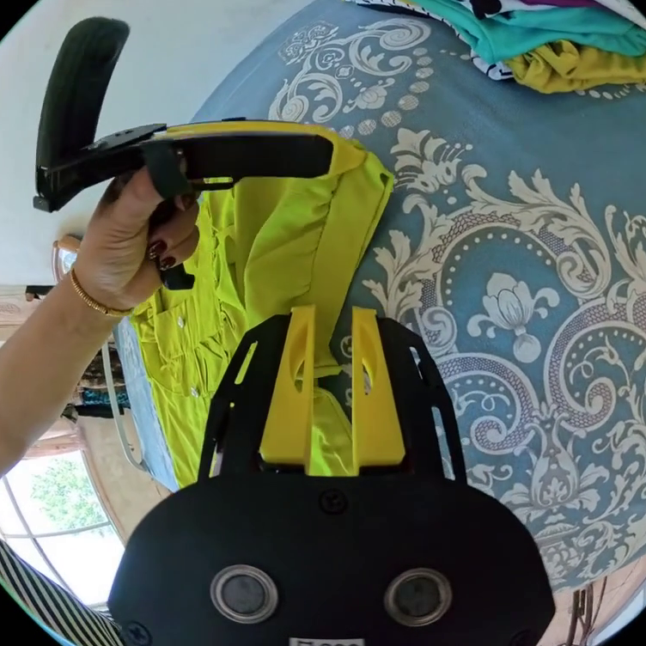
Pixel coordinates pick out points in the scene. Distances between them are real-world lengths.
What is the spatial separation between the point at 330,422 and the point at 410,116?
347 millimetres

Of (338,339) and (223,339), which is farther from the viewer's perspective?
(223,339)

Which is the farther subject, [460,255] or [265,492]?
[460,255]

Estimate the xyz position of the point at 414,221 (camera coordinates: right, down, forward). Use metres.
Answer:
(0.086, -0.095, 0.204)

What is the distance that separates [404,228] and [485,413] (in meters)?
0.187

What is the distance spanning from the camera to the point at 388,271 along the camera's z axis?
223mm

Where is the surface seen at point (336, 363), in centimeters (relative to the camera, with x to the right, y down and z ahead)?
(1.5, 4.6, 26.7)

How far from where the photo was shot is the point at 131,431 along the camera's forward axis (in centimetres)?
299.9

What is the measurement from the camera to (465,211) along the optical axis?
0.572 feet

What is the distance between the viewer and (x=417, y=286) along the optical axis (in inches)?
8.19

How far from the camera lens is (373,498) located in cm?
4.6

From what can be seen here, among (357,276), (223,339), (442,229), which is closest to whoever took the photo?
(442,229)

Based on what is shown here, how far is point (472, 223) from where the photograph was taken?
0.561 ft

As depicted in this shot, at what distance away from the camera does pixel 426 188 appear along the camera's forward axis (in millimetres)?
194

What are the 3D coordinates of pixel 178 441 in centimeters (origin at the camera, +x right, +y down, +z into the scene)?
(-45.2, 36.9, 62.1)

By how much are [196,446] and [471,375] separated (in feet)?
2.150

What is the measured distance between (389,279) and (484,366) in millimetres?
118

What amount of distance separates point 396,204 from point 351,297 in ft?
0.350

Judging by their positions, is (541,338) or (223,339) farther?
(223,339)

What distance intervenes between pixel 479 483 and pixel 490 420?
0.069m

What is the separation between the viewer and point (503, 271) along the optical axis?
160 mm

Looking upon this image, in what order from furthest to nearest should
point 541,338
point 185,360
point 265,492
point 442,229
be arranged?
point 185,360
point 442,229
point 541,338
point 265,492

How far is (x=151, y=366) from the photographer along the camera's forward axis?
63.1 cm
